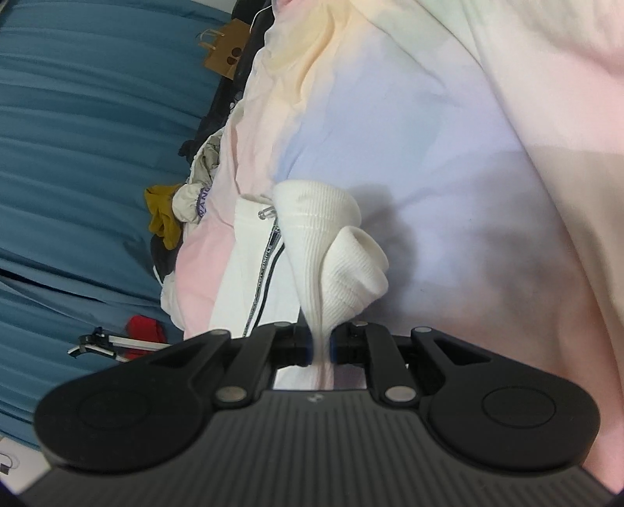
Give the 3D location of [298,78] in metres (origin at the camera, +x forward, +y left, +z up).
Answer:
(0.272, 0.022, 0.176)

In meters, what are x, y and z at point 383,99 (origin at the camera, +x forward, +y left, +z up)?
(0.171, -0.043, 0.096)

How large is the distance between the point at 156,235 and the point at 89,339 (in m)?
0.57

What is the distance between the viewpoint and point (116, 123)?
112.2 centimetres

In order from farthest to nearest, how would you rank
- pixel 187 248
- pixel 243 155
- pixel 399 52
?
pixel 187 248
pixel 243 155
pixel 399 52

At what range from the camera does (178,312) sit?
102.4cm

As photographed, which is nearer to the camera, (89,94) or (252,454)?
(252,454)

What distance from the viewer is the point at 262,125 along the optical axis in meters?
0.32

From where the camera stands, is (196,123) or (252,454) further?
(196,123)

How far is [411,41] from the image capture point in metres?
0.15

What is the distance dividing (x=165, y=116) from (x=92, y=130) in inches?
16.39

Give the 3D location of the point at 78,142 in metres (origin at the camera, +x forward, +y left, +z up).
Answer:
(1.032, 1.220, 0.525)

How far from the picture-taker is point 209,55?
3.596 ft

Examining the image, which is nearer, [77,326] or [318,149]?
[318,149]

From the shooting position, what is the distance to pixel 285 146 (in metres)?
0.28

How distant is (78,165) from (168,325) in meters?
1.00

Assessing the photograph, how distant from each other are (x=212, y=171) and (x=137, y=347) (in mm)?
902

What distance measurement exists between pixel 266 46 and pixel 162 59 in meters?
1.24

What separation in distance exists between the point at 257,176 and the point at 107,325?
1.50m

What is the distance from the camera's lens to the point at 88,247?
1.15 meters

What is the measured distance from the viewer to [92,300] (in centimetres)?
120.0

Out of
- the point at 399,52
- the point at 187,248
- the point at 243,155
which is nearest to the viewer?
the point at 399,52

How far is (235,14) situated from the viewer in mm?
1022
